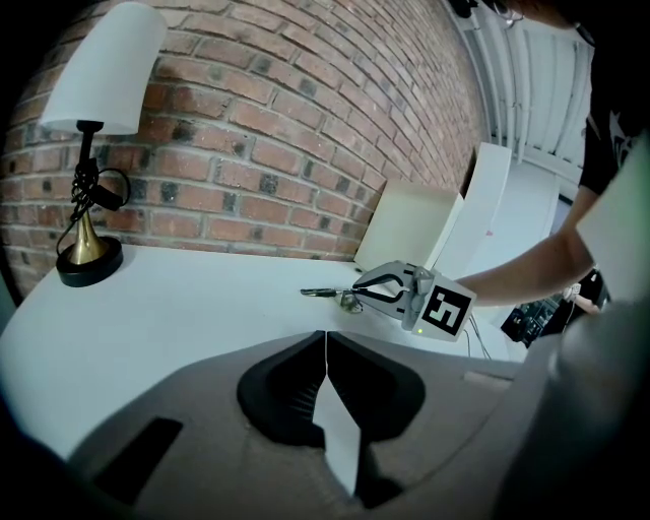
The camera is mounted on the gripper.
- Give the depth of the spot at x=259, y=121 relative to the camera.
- 0.223 metres
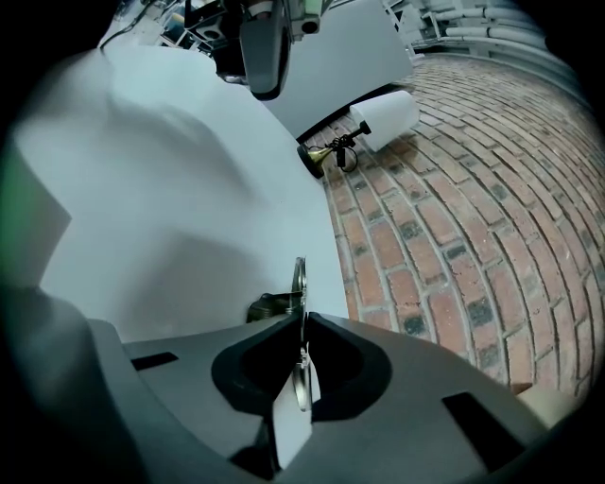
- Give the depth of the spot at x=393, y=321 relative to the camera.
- 0.206 metres
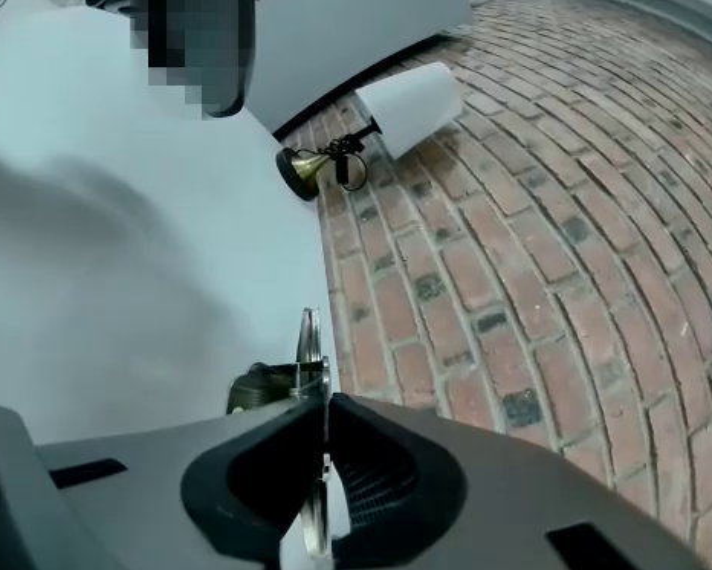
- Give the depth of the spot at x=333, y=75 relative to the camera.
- 0.630 metres
